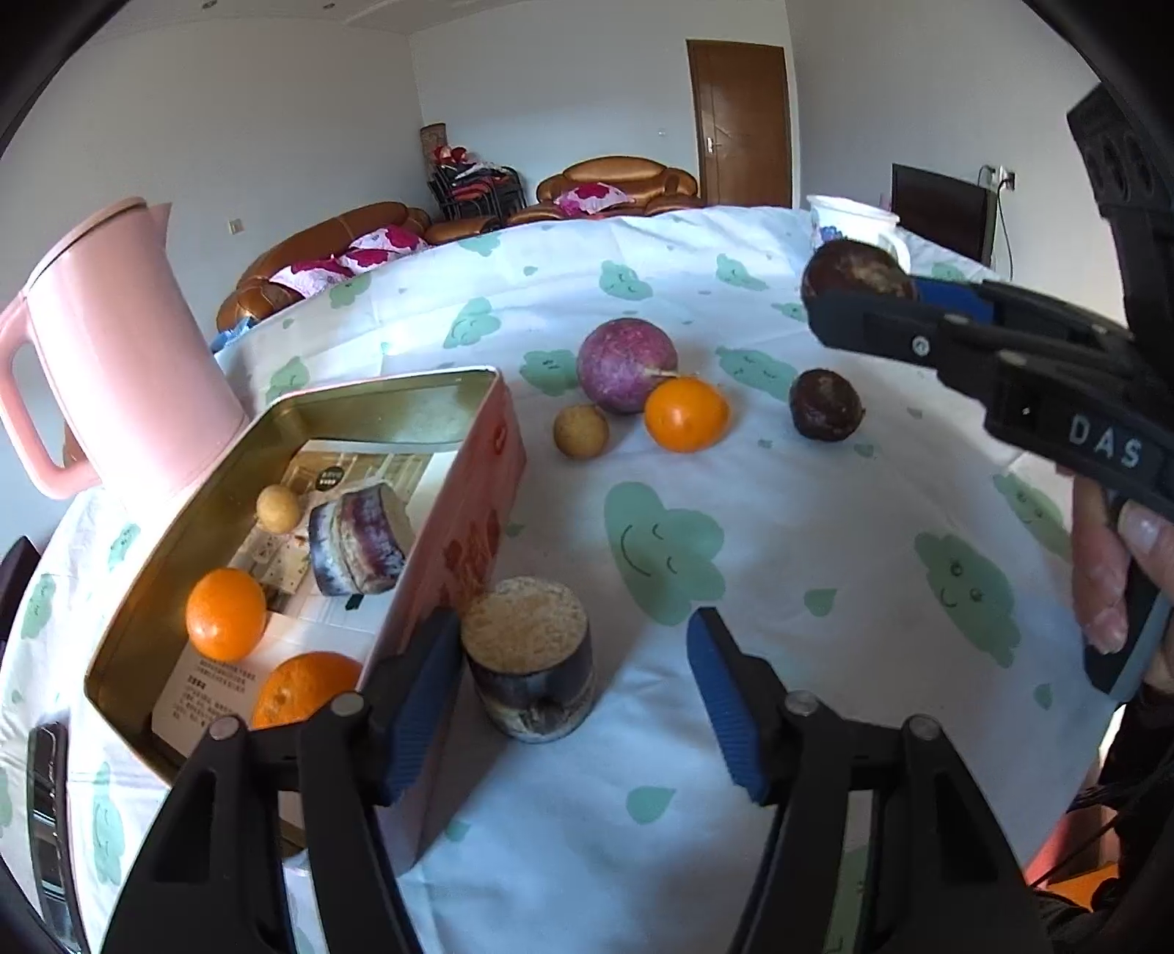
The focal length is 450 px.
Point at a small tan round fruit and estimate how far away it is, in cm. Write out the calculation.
Position in the image: (580, 428)
Edges: (553, 431), (608, 431)
Span in pixels = 608 − 553 = 55 px
True span ≈ 2.5 cm
Depth = focal length × true span ÷ span in pixels = 450 × 2.5 ÷ 55 = 20.5 cm
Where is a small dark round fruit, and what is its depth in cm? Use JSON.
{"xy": [825, 405], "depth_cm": 19.0}
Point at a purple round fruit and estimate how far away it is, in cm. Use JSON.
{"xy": [625, 356], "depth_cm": 20.5}
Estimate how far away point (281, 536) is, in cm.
19.8
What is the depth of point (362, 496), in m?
0.151
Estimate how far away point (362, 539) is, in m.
0.145
